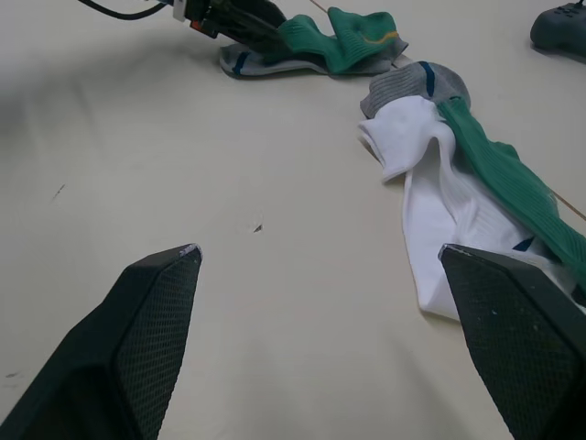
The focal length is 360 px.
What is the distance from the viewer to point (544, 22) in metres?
0.479

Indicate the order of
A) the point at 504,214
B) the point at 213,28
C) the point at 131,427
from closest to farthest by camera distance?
the point at 131,427, the point at 504,214, the point at 213,28

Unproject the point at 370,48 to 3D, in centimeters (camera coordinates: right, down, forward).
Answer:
(8.5, -18.6, 39.1)

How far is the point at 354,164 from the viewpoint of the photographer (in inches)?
12.39

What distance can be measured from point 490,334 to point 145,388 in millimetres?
72

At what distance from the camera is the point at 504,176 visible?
9.82 inches

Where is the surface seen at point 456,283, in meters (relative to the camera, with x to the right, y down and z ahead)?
(0.044, 0.018, 0.096)

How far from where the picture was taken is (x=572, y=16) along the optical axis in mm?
476

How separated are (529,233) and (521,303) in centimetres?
20.3

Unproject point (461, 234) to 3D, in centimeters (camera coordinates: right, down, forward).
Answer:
(11.5, 1.1, 24.5)

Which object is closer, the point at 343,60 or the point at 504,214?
the point at 504,214

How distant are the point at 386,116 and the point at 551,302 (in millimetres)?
272

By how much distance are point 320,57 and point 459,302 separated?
0.375 metres

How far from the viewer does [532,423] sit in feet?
0.211

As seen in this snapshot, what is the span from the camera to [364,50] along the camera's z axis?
1.277ft

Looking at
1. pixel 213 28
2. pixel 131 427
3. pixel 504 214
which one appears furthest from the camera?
pixel 213 28

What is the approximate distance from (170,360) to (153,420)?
0.012m

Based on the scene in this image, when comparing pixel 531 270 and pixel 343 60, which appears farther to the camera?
pixel 343 60

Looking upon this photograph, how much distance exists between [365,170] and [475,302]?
0.233m

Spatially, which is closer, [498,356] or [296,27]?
[498,356]

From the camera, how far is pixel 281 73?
411 millimetres

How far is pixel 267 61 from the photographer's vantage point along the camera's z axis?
1.311 feet

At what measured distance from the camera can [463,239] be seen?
9.55 inches
